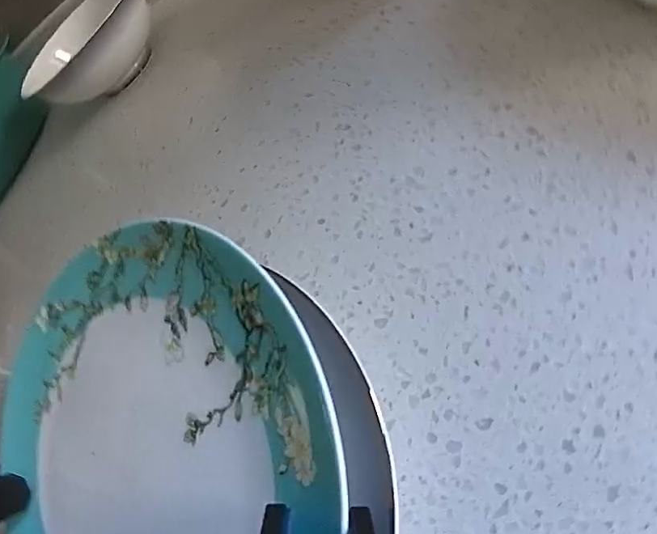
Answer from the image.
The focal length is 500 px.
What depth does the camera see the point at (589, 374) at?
10.8 cm

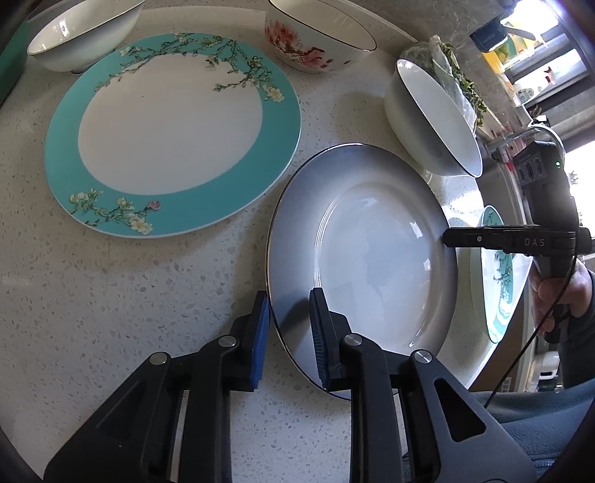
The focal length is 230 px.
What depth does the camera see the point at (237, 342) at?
7.6 cm

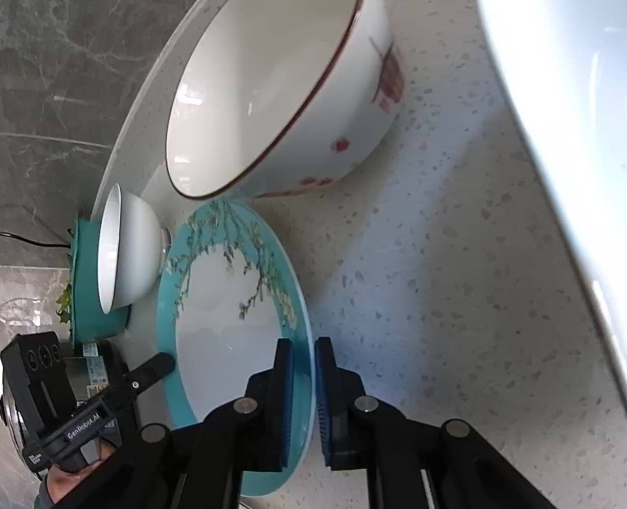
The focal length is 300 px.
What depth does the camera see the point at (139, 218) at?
20.0 cm

